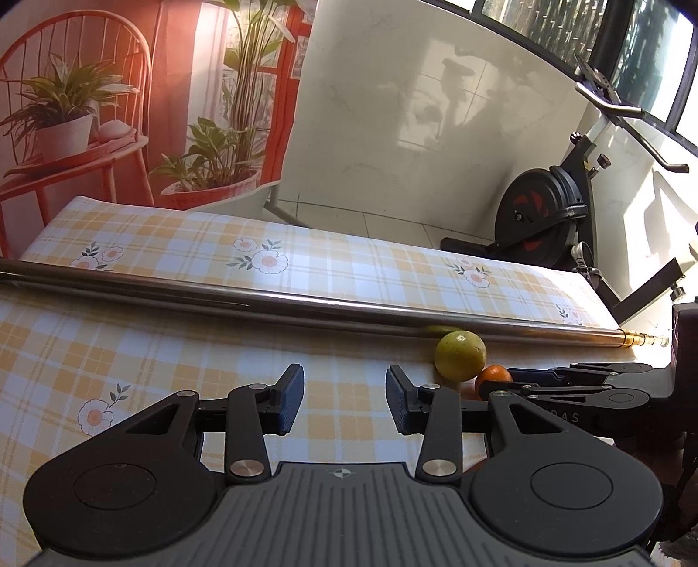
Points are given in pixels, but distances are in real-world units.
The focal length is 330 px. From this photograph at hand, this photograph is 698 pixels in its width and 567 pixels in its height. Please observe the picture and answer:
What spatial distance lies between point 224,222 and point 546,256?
42.78 inches

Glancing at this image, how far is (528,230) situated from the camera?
108.8cm

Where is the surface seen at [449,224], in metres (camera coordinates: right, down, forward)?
(0.518, -0.338, 1.494)

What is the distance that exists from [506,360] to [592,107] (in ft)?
4.926

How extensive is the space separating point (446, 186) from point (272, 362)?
133.9cm

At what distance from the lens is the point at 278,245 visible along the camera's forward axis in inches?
14.12

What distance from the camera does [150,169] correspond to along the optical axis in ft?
2.211

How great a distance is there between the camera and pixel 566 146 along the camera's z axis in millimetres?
1159

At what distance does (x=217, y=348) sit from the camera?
0.800 ft

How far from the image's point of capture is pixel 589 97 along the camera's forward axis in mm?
595

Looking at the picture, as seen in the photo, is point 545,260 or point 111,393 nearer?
point 111,393

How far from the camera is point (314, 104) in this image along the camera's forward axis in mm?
1067

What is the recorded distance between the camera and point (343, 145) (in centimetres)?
119.8

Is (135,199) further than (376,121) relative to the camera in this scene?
No

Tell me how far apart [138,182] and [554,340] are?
2.954 ft

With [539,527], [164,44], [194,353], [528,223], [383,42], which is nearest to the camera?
[539,527]

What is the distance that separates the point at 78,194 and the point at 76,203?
12.32 inches

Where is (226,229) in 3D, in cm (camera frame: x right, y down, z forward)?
(-13.6, -7.7, 36.2)

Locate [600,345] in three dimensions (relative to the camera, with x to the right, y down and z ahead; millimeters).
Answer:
(369, 73, 354)

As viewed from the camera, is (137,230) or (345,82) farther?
(345,82)

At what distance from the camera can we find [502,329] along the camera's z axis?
307 millimetres

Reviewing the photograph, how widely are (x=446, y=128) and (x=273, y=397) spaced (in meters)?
1.358

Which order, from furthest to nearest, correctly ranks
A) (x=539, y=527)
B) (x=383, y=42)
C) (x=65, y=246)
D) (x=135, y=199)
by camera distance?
(x=383, y=42) > (x=135, y=199) > (x=65, y=246) > (x=539, y=527)
